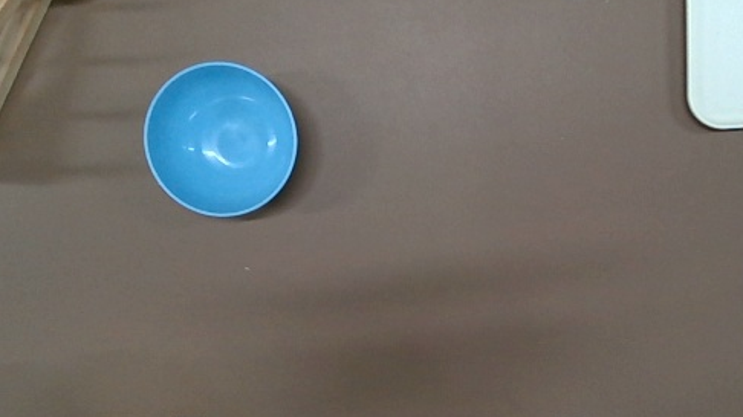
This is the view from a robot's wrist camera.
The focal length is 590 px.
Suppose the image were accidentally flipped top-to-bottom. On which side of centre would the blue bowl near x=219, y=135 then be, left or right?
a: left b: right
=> a
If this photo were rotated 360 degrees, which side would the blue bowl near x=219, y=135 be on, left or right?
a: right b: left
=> b
